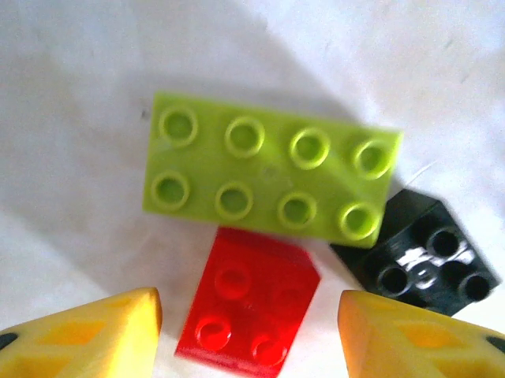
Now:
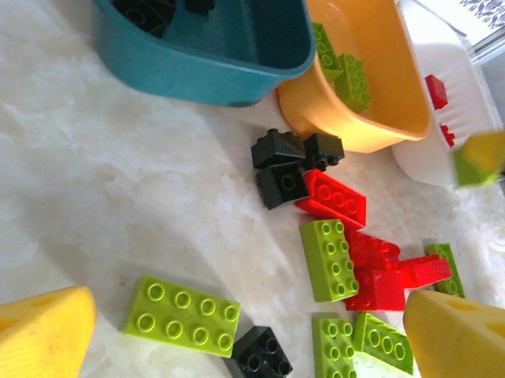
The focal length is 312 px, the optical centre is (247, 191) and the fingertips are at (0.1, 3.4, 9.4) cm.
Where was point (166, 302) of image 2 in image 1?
[206, 147]
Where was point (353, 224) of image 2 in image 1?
out of view
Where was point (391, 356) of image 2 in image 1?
out of view
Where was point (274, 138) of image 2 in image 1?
out of view
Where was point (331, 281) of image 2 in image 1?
out of view
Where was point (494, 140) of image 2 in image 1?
out of view
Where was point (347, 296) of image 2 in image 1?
out of view
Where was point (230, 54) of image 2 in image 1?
out of view
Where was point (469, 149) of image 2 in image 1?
out of view
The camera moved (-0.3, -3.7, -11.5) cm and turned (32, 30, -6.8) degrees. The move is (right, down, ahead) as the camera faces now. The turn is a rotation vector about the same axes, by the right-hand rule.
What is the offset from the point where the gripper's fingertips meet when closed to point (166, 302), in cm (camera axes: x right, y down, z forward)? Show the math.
Same point in image 1: (206, 147)
Lens distortion: small
Without the rotation = (206, 147) rotated by (-32, -30, 6.8) degrees = (-16, 328)
Parallax in x = -16 − 166 = -182 px
Pixels from centre = -16 − 247 = -263 px
Depth = (focal length × move right − pixels from centre × move ahead) ÷ parallax = (312 × (-0.3) − (-263) × (-11.5)) ÷ (-182) = (-93.6 − 3024.5) ÷ (-182) = -3118.1 ÷ (-182) = 17.1 cm
Right of the camera = (x − centre x) × depth ÷ focal length = (166 − 247) × 17.1 ÷ 312 = -4.4 cm
Down from the camera = (y − centre y) × depth ÷ focal length = (302 − 191) × 17.1 ÷ 312 = 6.1 cm
From the fingertips = (right, down, depth) − fingertips = (-4.4, 6.1, 17.1) − (0.1, 3.4, 9.4) = (-4.5, 2.7, 7.7) cm
Between the fingers? no
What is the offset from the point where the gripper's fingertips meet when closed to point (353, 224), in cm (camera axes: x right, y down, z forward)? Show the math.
Same point in image 1: out of view, so can't triangulate
Depth by eye ≈ 27.0 cm
Right of the camera = (x − centre x) × depth ÷ focal length = (353 − 247) × 27.0 ÷ 312 = 9.2 cm
Down from the camera = (y − centre y) × depth ÷ focal length = (224 − 191) × 27.0 ÷ 312 = 2.9 cm
From the fingertips = (right, down, depth) − fingertips = (9.2, 2.9, 27.0) − (0.1, 3.4, 9.4) = (9.1, -0.5, 17.6) cm
Between the fingers? no
